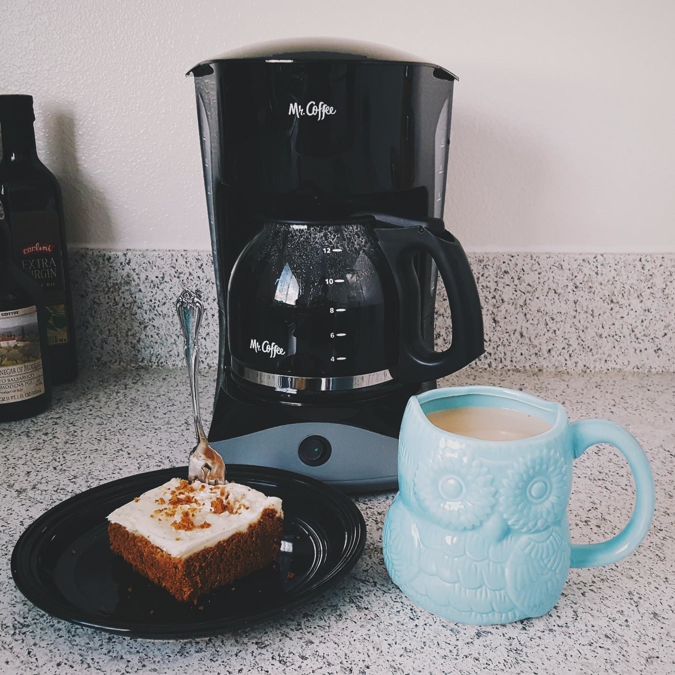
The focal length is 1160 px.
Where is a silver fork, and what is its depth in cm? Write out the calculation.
Position in the image: (201, 451)
Edge pixels: (186, 290), (209, 484)
Span in pixels = √((209 - 186)² + (484 - 290)²) = 195 px
Real span ≈ 12.5 cm
Depth = focal length · real span / span in pixels = 1160 · 12.5 / 195 = 74.4 cm
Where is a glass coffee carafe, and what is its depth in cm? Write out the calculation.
Position in the image: (346, 306)
Edge pixels: (229, 316), (476, 293)
Span in pixels = √((476 - 229)² + (316 - 293)²) = 248 px
Real span ≈ 15.5 cm
Depth = focal length · real span / span in pixels = 1160 · 15.5 / 248 = 72.5 cm
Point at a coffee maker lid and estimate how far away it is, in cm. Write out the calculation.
Position in the image: (320, 53)
Edge pixels: (192, 68), (458, 78)
Span in pixels = √((458 - 192)² + (78 - 68)²) = 266 px
Real span ≈ 16.4 cm
Depth = focal length · real span / span in pixels = 1160 · 16.4 / 266 = 71.5 cm
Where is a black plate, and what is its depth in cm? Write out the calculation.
Position in the image: (149, 610)
Edge pixels: (14, 578), (365, 540)
Span in pixels = √((365 - 14)² + (578 - 540)²) = 353 px
Real span ≈ 20.0 cm
Depth = focal length · real span / span in pixels = 1160 · 20.0 / 353 = 65.7 cm
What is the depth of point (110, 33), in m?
0.94
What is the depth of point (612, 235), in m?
0.97
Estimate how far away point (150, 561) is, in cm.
64.1
